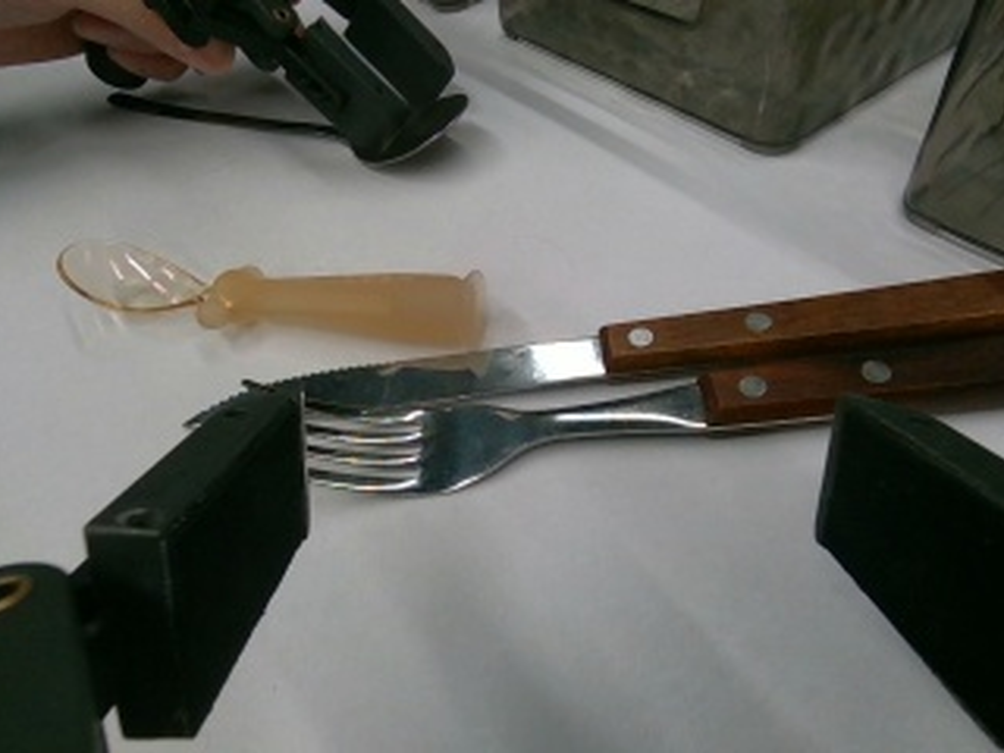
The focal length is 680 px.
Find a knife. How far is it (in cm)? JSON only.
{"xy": [967, 305], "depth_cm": 15.1}
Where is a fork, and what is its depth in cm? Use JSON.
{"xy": [425, 450], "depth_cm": 15.9}
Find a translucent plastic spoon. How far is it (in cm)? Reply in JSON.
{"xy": [390, 305], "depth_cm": 18.0}
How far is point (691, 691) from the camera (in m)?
0.120
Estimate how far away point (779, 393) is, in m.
0.147
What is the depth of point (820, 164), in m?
0.211
